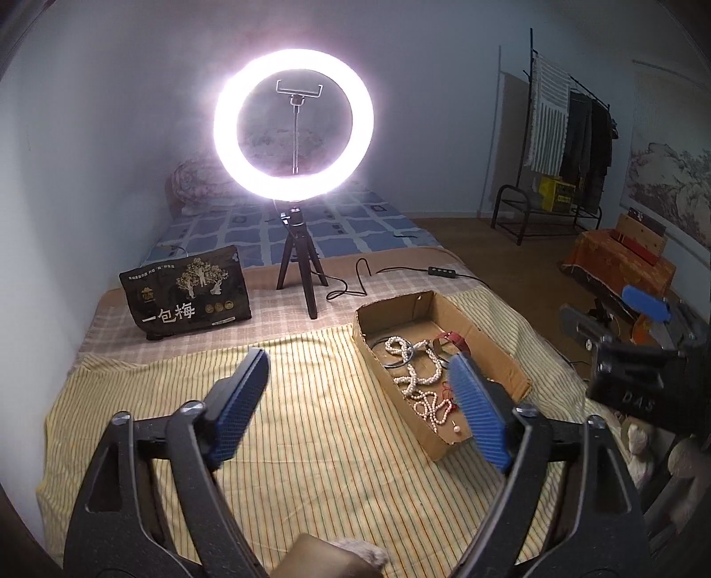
- closer to viewer the spot at (528, 483) vs the spot at (547, 286): the spot at (528, 483)
- depth reading for the spot at (454, 81): 151 centimetres
- the spot at (162, 308) depth from viewpoint: 41 centimetres
